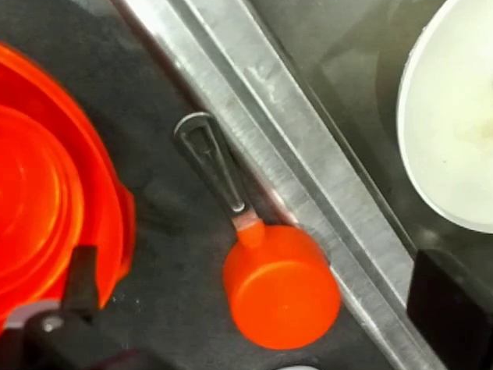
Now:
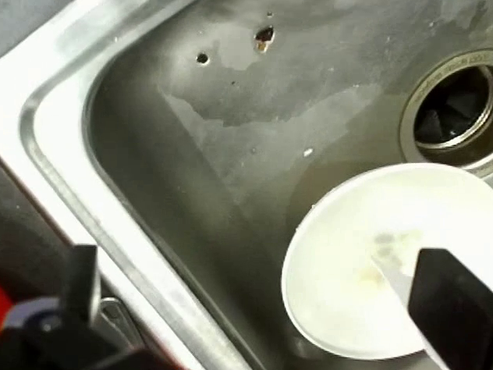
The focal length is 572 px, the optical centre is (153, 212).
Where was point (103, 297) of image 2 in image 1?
[187, 113]
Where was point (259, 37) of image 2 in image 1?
out of view
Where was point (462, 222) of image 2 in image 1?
out of view
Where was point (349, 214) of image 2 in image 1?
[470, 35]
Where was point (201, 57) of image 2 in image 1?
out of view
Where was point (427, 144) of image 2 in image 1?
out of view
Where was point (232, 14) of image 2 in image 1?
out of view
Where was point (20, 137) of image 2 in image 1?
out of view
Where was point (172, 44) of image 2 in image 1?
out of view
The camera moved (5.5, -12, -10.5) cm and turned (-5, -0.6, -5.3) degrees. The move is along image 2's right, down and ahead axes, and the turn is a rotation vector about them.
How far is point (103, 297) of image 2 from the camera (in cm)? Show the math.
Same point in image 1: (187, 113)
Lens distortion: small
Corrected for the turn = (187, 113) rotated by (5, 0.6, 5.3) degrees = (205, 65)
Disparity in y = 65 - 297 = -232 px
Pixels from centre = 65 - 212 = -147 px
Depth = (focal length * move down - pixels from centre * move ahead) / disparity = (572 * (-12) - (-147) * (-10.5)) / (-232) = (-6864 - 1543.5) / (-232) = -8407.5 / (-232) = 36.2 cm
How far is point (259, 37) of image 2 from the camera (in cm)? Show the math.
Same point in image 1: out of view, so can't triangulate
Estimated depth: about 42.1 cm
